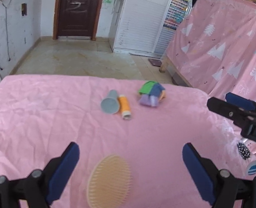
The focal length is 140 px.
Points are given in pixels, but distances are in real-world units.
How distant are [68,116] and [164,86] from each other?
0.25 meters

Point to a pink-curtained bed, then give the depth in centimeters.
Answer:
(231, 55), 108.9 centimeters

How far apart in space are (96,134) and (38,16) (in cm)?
279.7

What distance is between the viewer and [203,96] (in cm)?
37.3

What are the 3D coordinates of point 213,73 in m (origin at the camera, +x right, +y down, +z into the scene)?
(0.912, -0.332, 1.284)

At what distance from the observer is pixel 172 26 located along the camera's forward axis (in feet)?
7.33

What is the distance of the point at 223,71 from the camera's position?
1175 millimetres

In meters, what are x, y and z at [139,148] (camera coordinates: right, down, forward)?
(0.019, 0.068, 0.211)

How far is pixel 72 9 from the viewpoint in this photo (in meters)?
2.10

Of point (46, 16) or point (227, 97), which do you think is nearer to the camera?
point (227, 97)

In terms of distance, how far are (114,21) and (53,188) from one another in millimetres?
2695

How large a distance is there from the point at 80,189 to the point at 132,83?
257mm

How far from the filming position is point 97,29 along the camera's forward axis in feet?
8.35

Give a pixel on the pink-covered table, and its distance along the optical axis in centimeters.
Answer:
[37,123], 19.1 centimeters

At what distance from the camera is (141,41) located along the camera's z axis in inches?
92.30

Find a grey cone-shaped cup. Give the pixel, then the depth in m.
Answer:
(110, 102), 0.241 m

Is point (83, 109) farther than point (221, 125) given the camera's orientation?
No

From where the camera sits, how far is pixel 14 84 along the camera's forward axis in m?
0.24

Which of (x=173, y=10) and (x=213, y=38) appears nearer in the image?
(x=213, y=38)

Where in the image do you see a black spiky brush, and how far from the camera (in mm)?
(243, 150), 238 mm

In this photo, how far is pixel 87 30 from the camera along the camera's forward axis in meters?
2.48

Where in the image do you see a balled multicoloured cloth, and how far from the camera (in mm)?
(152, 94), 277 mm

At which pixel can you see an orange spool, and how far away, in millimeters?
[124,107], 252 millimeters
